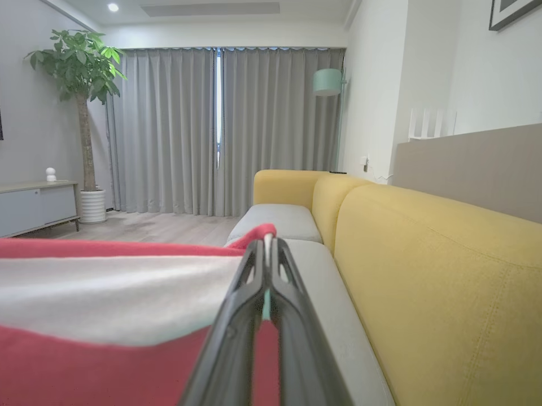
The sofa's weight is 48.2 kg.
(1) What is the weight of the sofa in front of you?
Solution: The sofa weighs 48.2 kg.
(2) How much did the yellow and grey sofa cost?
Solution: I can't tell the sofa's price from the photo.
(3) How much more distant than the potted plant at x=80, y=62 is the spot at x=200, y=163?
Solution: roughly 0.95 m
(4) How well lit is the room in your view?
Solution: Bright and evenly lit.
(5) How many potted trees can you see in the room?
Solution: There is one potted tree.
